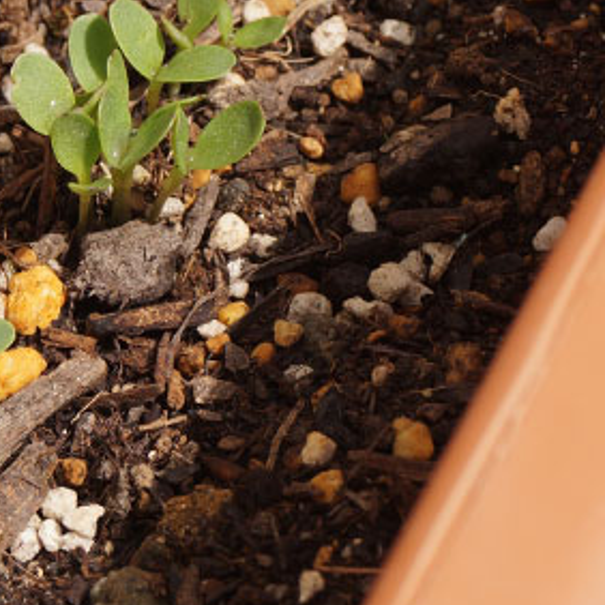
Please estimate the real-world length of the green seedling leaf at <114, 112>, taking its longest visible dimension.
0.014 meters.
